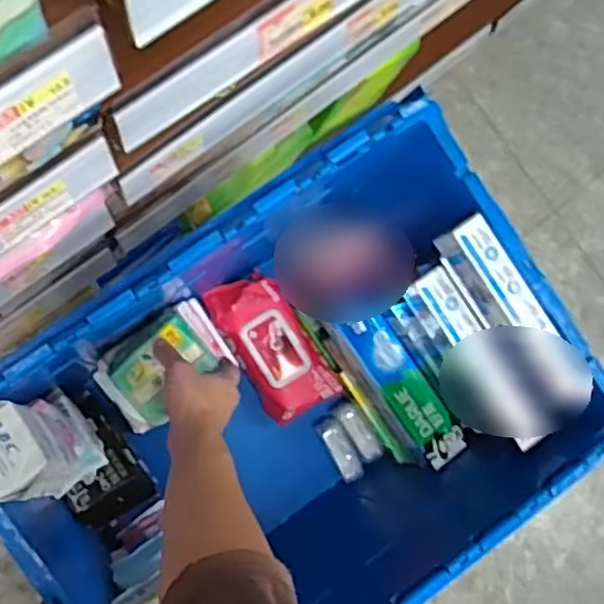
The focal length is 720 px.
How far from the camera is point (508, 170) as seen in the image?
1760 mm

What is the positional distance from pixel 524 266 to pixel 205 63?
1.356 feet

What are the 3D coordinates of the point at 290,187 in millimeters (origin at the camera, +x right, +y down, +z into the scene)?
(-14, -112, 726)

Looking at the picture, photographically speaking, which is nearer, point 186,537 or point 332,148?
point 186,537

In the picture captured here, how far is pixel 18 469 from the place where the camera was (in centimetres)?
60.5

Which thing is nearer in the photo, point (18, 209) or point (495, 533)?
point (18, 209)

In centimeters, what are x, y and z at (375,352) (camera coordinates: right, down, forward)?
(8.9, 6.5, 91.5)

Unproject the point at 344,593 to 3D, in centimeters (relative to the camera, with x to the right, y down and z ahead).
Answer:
(5.7, 40.8, 99.1)

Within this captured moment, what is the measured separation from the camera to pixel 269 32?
0.573 m

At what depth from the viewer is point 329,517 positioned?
3.448ft

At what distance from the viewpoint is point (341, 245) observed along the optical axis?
0.970 metres

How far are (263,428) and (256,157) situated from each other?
1.369ft

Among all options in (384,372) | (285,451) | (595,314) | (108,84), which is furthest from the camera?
(595,314)

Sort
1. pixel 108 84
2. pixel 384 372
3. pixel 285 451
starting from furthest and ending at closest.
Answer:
pixel 285 451 → pixel 384 372 → pixel 108 84

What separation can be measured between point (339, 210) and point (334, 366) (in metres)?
0.211

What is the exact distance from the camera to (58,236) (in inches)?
27.51

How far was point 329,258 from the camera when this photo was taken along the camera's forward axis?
99.1 cm

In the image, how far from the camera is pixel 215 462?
1.981 ft

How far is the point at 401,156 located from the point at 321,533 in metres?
0.548

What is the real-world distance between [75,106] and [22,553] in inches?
17.16

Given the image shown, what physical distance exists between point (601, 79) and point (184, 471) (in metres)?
1.638

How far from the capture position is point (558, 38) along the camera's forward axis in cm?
186.3
